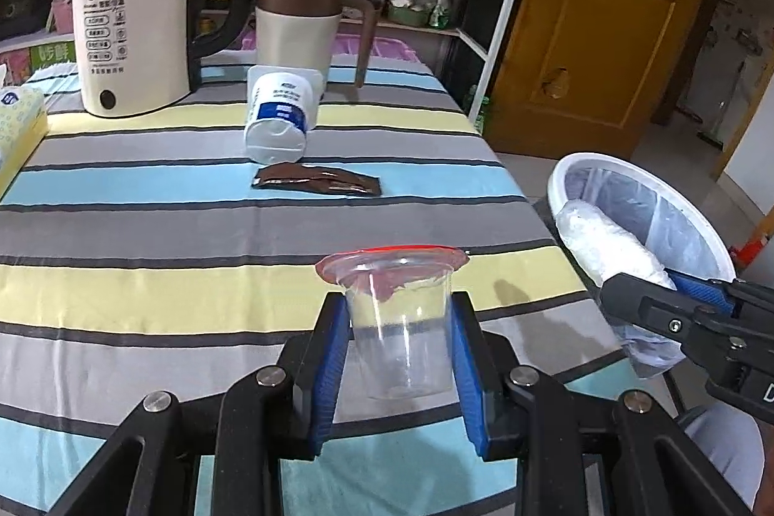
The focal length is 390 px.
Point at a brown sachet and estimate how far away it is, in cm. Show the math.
Pixel: (316, 180)
Edges: (256, 173), (380, 185)
Size in pixels = sqrt((380 - 256)^2 + (185 - 173)^2) = 125 px
Actual size ≈ 9.3 cm
Depth = focal length * actual size / size in pixels = 390 * 9.3 / 125 = 29.0 cm
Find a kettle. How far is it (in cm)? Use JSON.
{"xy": [134, 14], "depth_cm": 24.8}
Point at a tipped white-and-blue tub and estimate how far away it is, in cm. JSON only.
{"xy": [282, 114], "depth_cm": 25.7}
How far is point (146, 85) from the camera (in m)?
0.297
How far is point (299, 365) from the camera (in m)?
0.082
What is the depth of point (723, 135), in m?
2.611
